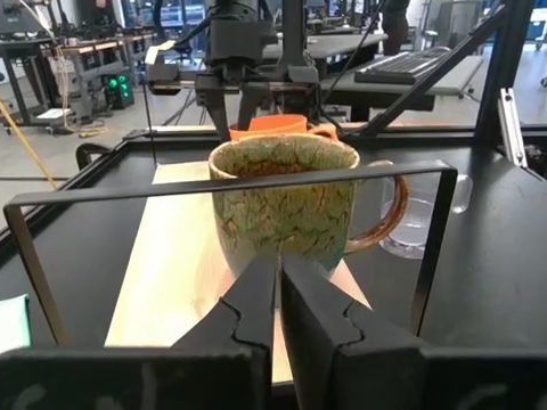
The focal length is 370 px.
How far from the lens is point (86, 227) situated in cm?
49.2

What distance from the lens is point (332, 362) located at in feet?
0.207

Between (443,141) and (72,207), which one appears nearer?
(72,207)

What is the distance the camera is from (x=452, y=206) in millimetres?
525

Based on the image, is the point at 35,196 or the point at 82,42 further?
the point at 82,42

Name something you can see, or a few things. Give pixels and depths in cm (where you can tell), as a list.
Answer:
- orange cup [268,122]
- glass cup [419,222]
- shelf [164,273]: 33.2 cm
- brown mug [287,205]: 21.6 cm

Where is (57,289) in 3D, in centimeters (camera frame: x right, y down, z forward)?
(-23.3, 9.1, 37.6)

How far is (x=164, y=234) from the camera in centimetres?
39.6

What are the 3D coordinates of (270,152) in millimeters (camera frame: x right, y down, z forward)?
(-3, -43, 303)

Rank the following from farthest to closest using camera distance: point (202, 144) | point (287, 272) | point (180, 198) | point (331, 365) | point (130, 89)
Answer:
1. point (130, 89)
2. point (202, 144)
3. point (180, 198)
4. point (287, 272)
5. point (331, 365)

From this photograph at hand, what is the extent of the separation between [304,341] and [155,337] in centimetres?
21.7

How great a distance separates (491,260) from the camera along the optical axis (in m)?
0.416

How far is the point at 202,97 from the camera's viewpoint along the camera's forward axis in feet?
1.315

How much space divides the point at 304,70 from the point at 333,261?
25.8cm

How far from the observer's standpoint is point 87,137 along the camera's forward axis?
12.620 ft

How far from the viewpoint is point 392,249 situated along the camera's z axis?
432 millimetres

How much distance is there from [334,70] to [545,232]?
83.2 centimetres

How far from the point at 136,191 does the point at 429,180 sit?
0.533m
